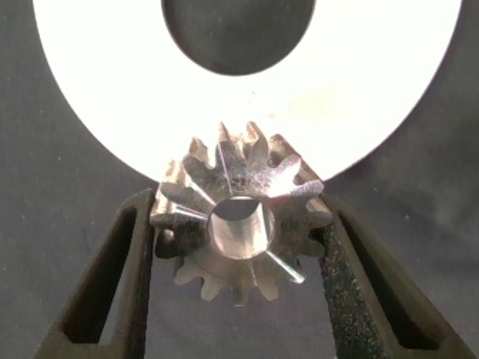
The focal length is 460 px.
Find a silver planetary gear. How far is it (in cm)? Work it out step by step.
Position in the image: (238, 234)
Edge pixels: (176, 281), (300, 157)
Size in pixels = sqrt((300 - 176)^2 + (281 - 157)^2) = 175 px
Physical size ≈ 4.2 cm
Depth = focal length * physical size / size in pixels = 460 * 4.2 / 175 = 11.0 cm
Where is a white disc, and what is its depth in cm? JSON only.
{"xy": [335, 96], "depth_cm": 15.8}
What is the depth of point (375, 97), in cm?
15.7
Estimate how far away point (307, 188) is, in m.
0.105
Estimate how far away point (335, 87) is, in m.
0.157
